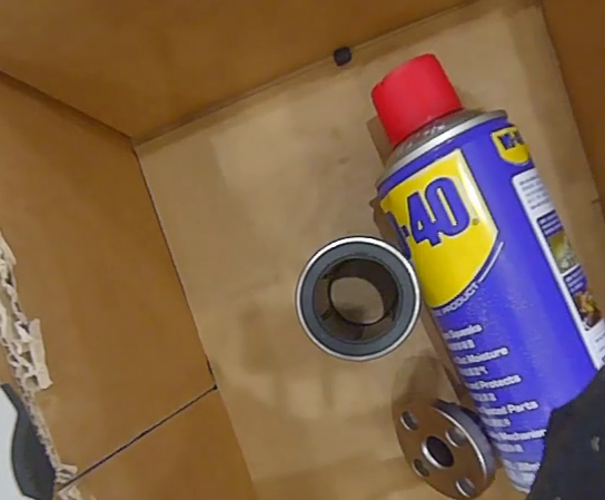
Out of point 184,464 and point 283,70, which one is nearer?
point 184,464

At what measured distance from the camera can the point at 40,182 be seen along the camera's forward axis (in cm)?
20.4

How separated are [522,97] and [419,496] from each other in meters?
0.214

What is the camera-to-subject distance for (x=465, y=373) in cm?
23.4

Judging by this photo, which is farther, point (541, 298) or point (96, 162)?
point (96, 162)

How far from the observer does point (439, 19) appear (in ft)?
0.937

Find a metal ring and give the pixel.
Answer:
(356, 297)

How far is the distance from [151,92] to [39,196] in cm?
8.7

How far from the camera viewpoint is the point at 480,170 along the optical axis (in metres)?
0.217

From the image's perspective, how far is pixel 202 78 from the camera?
267 millimetres

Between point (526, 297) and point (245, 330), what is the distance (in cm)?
15.1

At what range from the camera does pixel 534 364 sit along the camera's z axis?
0.209 m

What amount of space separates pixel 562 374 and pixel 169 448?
16.7 centimetres

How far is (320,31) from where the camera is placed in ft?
0.866

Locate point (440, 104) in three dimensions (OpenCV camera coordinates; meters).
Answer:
(0.057, -0.059, 0.236)

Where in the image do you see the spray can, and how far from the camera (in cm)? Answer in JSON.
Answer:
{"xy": [484, 273], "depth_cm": 21.6}

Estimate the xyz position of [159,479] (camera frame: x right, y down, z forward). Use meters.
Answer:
(-0.059, 0.092, 0.200)

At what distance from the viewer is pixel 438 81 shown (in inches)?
9.37

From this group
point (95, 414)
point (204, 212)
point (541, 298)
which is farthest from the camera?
point (204, 212)
